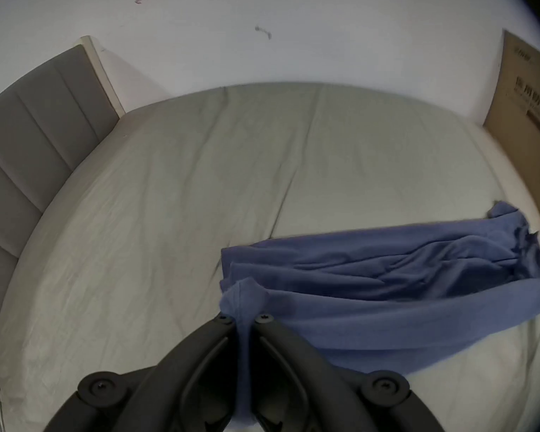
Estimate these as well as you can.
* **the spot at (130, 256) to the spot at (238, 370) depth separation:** 12.7 centimeters
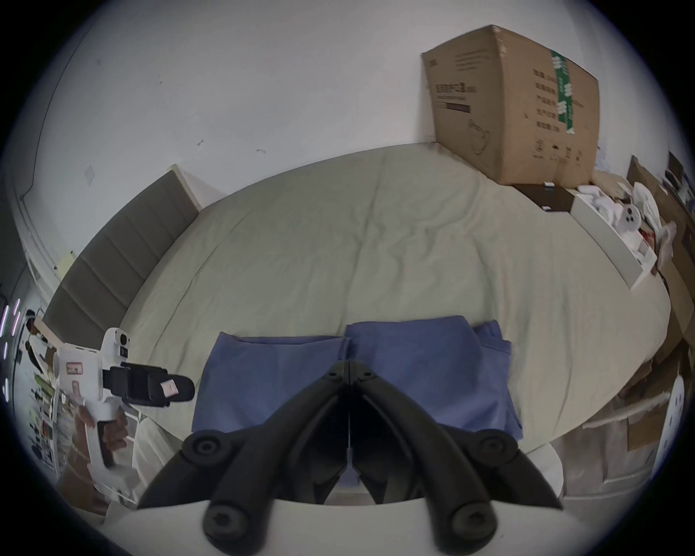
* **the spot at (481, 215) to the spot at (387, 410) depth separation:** 32.2 centimeters
